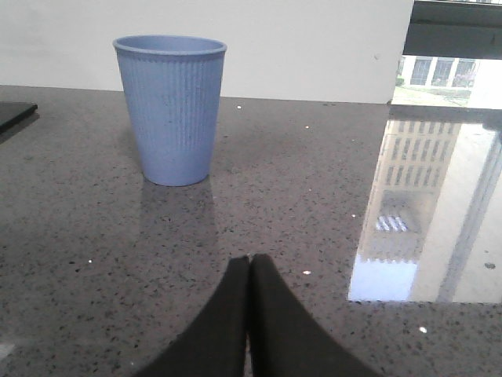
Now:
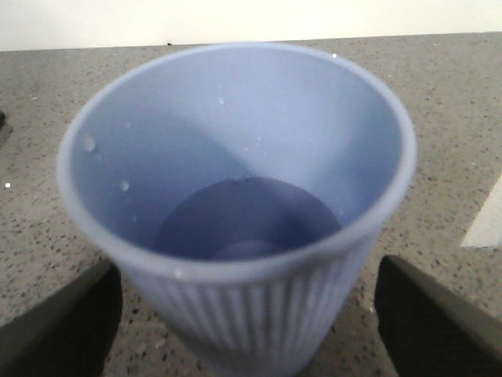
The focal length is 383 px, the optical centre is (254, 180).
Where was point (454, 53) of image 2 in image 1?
[314, 106]
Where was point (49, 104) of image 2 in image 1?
[65, 107]
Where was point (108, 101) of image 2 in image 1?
[126, 41]
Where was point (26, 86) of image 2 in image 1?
[49, 99]
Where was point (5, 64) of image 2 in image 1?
[34, 90]
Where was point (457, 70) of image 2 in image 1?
[313, 112]
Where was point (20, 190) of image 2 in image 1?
[47, 133]
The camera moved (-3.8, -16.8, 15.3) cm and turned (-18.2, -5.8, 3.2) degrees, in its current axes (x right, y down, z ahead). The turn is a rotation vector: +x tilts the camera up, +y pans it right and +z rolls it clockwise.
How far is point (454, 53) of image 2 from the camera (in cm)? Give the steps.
Same point in image 1: (314, 106)
Lens distortion: small
Without the rotation = (314, 106) rotated by (18.2, 5.8, -3.2) degrees = (357, -42)
Parallax in x = 357 - 454 = -97 px
Pixels from centre = 357 - 254 = 103 px
Depth = (focal length * move right - pixels from centre * move ahead) / parallax = (383 * (-3.8) - 103 * 15.3) / (-97) = (-1455.4 - 1575.9) / (-97) = -3031.3 / (-97) = 31.3 cm
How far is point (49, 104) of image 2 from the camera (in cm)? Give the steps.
Same point in image 1: (65, 107)
Lens distortion: small
Without the rotation = (65, 107) rotated by (18.2, 5.8, -3.2) degrees = (86, -14)
Parallax in y = -14 - 104 = -118 px
Pixels from centre = -14 - 180 = -194 px
Depth = (focal length * move down - pixels from centre * move ahead) / parallax = (383 * (-16.8) - (-194) * 15.3) / (-118) = (-6434.4 - (-2968.2)) / (-118) = -3466.2 / (-118) = 29.4 cm
